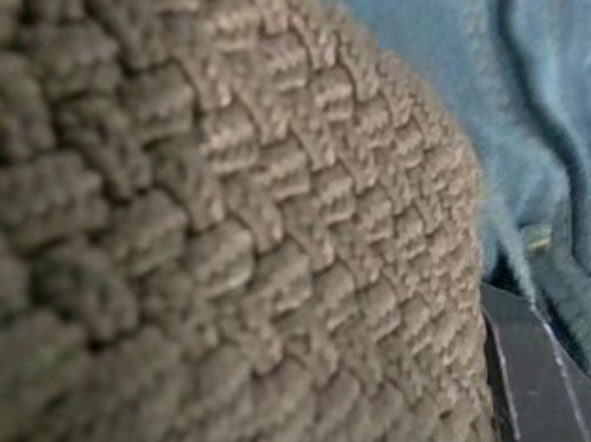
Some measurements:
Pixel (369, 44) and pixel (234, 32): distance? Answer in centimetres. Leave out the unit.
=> 1.7
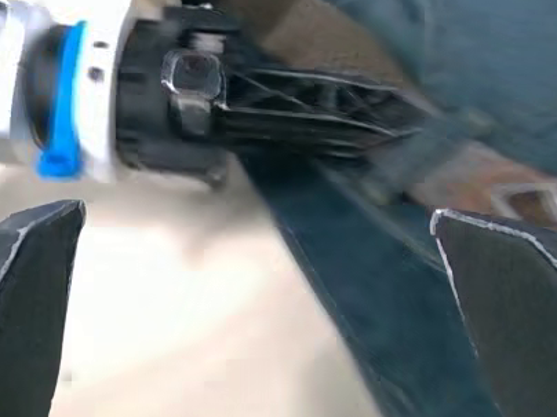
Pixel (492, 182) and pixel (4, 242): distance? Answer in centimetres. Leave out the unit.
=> 15.7
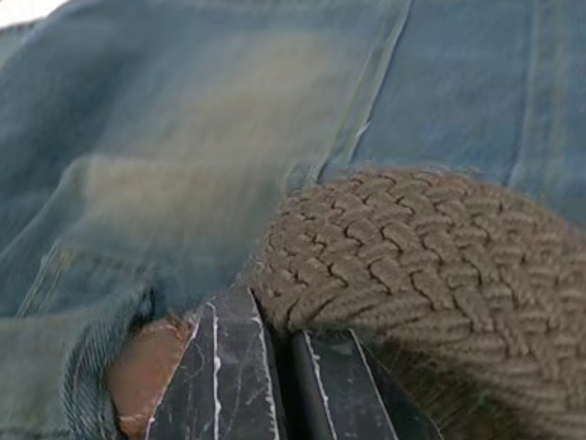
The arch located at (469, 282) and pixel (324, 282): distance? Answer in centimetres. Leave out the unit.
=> 2.0
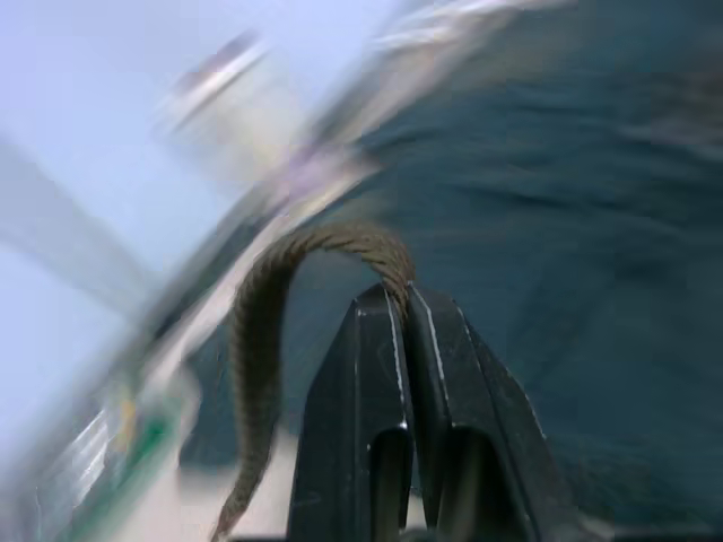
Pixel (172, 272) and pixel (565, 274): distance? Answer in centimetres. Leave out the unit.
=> 54.1
